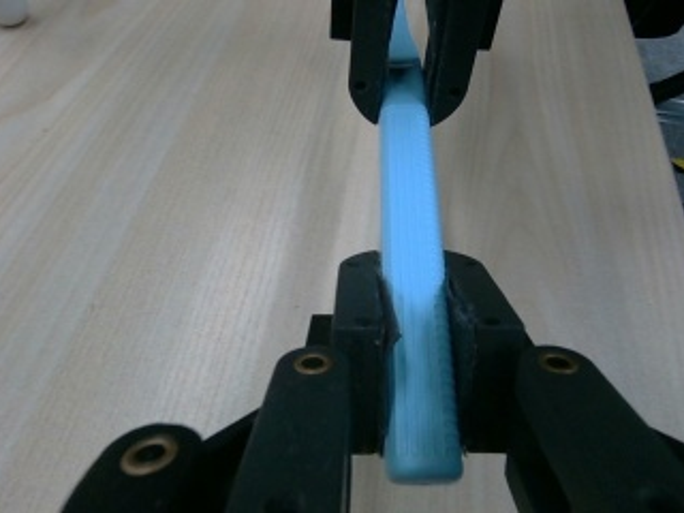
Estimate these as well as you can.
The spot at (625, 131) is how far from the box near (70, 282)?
I can't see the box here.

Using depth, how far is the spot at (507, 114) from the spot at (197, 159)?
approx 4.9 inches

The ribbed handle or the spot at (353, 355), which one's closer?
The spot at (353, 355) is closer to the camera.

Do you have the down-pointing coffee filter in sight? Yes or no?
no

